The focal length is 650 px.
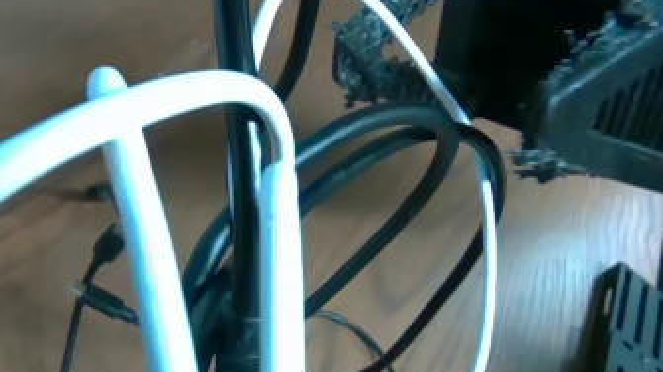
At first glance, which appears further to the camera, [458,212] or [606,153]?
[458,212]

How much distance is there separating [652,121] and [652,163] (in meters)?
0.01

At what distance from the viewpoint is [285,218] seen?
8.2 cm

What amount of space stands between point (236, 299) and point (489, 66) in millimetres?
163

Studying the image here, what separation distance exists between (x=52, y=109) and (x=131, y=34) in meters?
0.12

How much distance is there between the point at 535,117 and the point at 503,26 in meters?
0.08

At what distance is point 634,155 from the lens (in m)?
0.18

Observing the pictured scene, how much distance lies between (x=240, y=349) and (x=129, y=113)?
1.51 inches

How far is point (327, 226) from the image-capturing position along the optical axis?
0.52 metres

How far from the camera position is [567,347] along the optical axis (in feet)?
1.91

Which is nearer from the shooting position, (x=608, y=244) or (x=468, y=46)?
(x=468, y=46)

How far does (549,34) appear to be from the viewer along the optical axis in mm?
219

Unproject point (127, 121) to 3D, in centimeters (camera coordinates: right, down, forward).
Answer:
(-2.1, -0.7, 6.6)

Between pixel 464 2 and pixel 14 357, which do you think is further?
pixel 14 357

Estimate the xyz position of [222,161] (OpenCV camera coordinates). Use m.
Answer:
(-0.088, -0.019, 0.508)

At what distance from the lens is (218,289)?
0.301ft

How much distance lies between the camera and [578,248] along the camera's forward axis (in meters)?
0.68

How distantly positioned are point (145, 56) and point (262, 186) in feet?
1.60

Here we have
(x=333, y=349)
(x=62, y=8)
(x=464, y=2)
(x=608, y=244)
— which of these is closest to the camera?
(x=464, y=2)

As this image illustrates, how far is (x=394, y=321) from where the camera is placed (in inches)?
19.71

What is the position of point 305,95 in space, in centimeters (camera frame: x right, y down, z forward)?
(-2.7, -8.3, 61.0)

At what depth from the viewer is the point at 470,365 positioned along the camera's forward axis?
514 mm

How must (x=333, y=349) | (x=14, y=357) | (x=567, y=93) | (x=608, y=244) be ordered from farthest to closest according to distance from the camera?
(x=608, y=244), (x=333, y=349), (x=14, y=357), (x=567, y=93)
